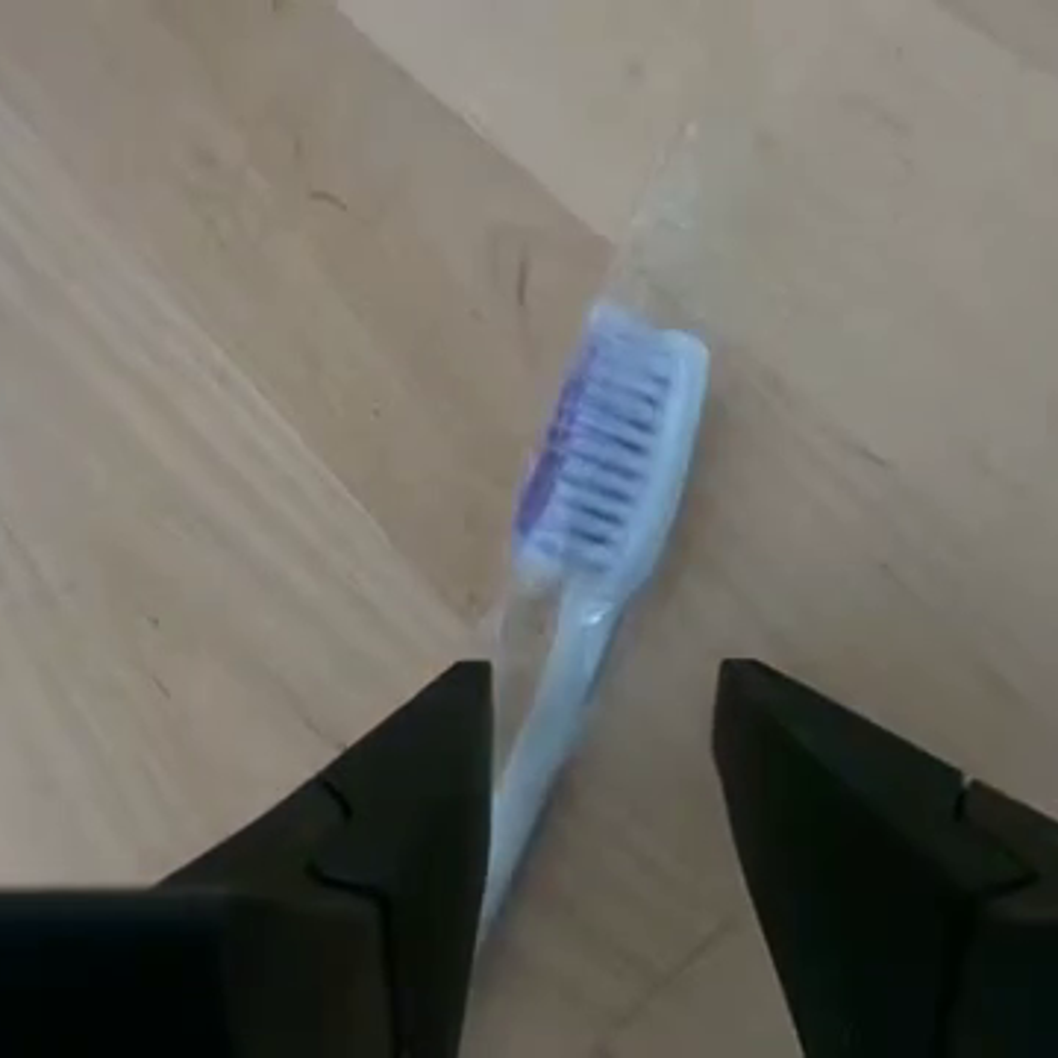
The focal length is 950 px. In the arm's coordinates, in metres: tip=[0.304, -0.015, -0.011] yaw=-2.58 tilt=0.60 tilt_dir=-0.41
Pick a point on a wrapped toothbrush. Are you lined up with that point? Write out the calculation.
Wrapped toothbrush: pixel (583, 545)
Spot straight below the gripper: (607, 694)
Offset right in the image ≈ -0.001 m
Offset up in the image ≈ 0.016 m
Image right, in the arm's axes = (cos(yaw), sin(yaw)) = (cos(-2.58), sin(-2.58)) = (-0.846, -0.533)
Image up, in the arm's axes = (-sin(yaw), cos(yaw)) = (0.533, -0.846)
Move = offset right × image right + offset up × image up = -0.001 × (-0.846, -0.533) + 0.016 × (0.533, -0.846) = (0.009, -0.013) m
Goal = tip + move = (0.304, -0.015) + (0.009, -0.013) = (0.313, -0.028) m
Distance to move = √(0.009² + (-0.013)²) = 0.016 m
Lined up (within 0.02 m)? 0.016 < 0.02, so yes
